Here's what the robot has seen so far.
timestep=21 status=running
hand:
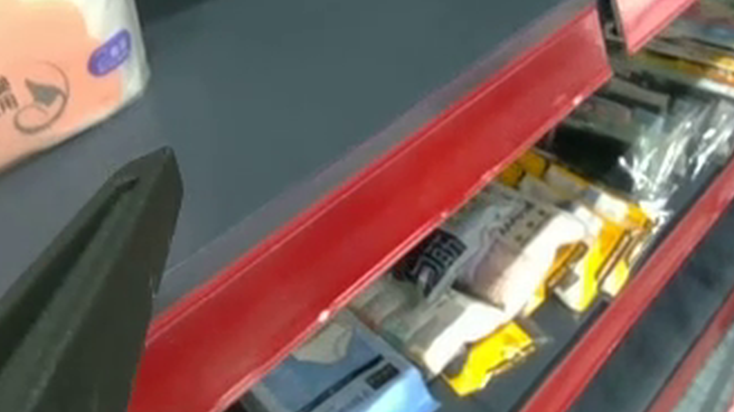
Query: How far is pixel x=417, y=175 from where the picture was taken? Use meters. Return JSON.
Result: {"estimate_m": 0.294}
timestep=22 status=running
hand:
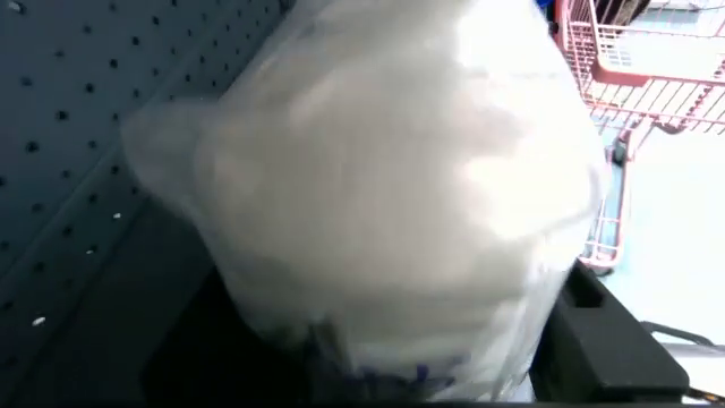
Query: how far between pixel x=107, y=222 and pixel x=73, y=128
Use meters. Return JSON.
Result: {"estimate_m": 0.067}
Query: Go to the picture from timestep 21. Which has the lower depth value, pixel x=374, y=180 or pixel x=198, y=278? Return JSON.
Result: {"estimate": "pixel x=198, y=278"}
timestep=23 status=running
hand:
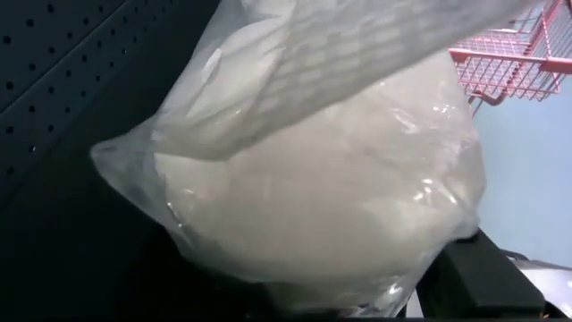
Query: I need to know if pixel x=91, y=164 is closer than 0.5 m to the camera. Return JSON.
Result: {"estimate": true}
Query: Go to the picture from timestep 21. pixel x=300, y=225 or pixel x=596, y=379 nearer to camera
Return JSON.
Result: {"estimate": "pixel x=300, y=225"}
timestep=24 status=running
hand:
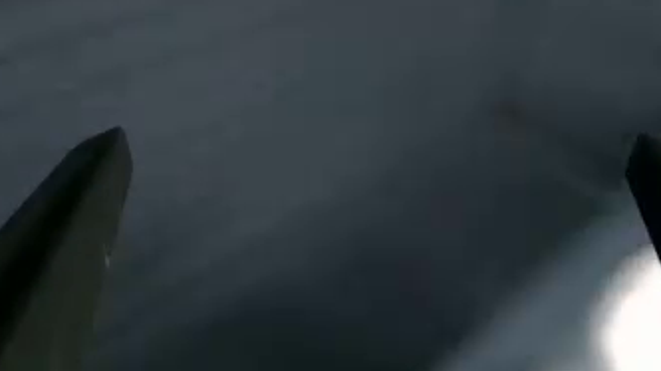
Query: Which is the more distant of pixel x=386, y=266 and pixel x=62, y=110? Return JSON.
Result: {"estimate": "pixel x=386, y=266"}
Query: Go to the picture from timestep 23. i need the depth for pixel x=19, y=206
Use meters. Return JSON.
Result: {"estimate_m": 0.253}
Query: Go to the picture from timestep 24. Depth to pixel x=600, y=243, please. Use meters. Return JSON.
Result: {"estimate_m": 0.460}
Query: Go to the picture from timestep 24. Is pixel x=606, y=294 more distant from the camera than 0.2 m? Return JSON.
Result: {"estimate": true}
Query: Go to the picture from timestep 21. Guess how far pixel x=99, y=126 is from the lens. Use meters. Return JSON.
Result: {"estimate_m": 0.295}
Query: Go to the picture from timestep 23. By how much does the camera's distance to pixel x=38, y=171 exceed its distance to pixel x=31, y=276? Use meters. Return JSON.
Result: {"estimate_m": 0.039}
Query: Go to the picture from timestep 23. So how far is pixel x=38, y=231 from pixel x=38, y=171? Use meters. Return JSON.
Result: {"estimate_m": 0.058}
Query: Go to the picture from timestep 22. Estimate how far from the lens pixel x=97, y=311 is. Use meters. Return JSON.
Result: {"estimate_m": 0.254}
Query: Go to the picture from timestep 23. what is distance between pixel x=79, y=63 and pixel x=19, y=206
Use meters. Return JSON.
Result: {"estimate_m": 0.149}
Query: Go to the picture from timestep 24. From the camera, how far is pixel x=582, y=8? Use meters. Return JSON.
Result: {"estimate_m": 0.655}
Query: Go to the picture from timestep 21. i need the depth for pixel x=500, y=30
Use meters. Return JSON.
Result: {"estimate_m": 0.332}
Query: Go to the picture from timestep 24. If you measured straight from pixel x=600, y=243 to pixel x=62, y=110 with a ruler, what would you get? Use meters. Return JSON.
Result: {"estimate_m": 0.360}
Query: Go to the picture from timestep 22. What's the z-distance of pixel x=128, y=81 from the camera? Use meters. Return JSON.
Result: {"estimate_m": 0.266}
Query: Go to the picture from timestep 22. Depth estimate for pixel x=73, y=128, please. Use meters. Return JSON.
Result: {"estimate_m": 0.236}
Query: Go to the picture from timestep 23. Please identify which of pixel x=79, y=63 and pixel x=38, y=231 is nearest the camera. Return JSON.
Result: {"estimate": "pixel x=38, y=231"}
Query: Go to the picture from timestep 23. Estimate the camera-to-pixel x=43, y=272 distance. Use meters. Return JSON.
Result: {"estimate_m": 0.231}
